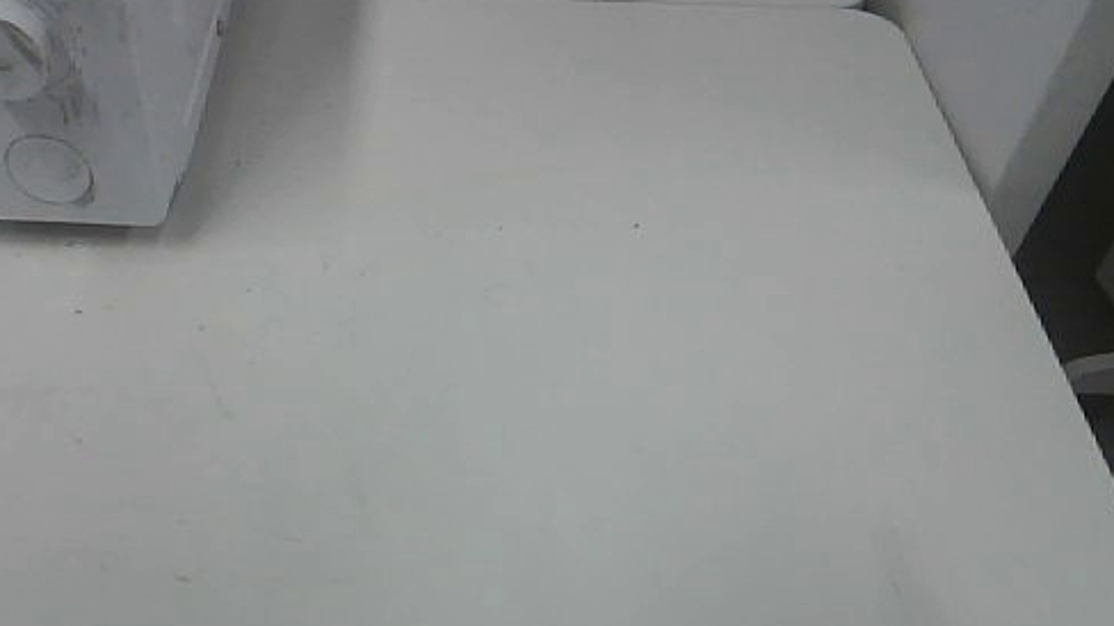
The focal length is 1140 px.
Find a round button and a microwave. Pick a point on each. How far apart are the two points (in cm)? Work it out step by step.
Round button: pixel (46, 165), depth ~ 49.5 cm
Microwave: pixel (42, 74), depth ~ 44.3 cm
Difference in the image plane ~ 2.7 cm
Depth difference = 49.5 - 44.3 = 5.2 cm
Distance = sqrt(difference in the image plane**2 + depth difference**2) = sqrt(2.7**2 + 5.2**2) = 5.9 cm
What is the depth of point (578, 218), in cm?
56.2
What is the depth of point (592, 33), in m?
0.67
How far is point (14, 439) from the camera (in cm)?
46.0
